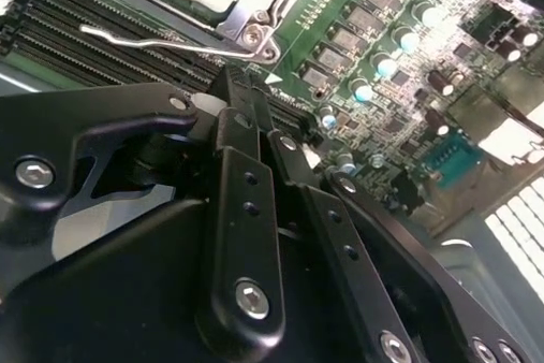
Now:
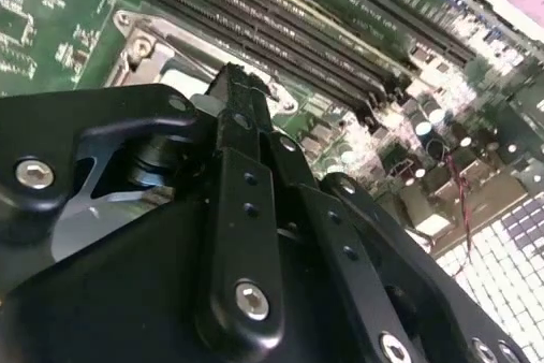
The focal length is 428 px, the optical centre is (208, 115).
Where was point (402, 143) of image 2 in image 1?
[502, 2]
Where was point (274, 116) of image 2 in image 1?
out of view
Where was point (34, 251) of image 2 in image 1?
on the gripper
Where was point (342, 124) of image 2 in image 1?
out of view
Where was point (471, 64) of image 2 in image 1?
out of view
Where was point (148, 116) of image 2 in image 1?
on the gripper
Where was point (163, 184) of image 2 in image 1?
on the gripper
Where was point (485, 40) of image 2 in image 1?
out of view
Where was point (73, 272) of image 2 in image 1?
on the gripper
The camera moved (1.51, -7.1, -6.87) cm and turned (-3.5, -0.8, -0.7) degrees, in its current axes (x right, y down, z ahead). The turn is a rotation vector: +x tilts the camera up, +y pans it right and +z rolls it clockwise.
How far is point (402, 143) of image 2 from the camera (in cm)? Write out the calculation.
Same point in image 1: (502, 2)
Lens distortion: small
Without the rotation = (502, 2) rotated by (3.5, 0.8, 0.7) degrees = (518, -24)
Shift in y = -24 - 143 = -167 px
Pixels from centre = -24 - 115 = -139 px
Depth = (focal length * move down - pixels from centre * move ahead) / shift = (428 * (-7.1) - (-139) * (-6.87)) / (-167) = (-3038.8 - 954.93) / (-167) = -3993.73 / (-167) = 23.9 cm
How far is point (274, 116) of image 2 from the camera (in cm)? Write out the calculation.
Same point in image 1: out of view, so can't triangulate
Depth: about 22.8 cm
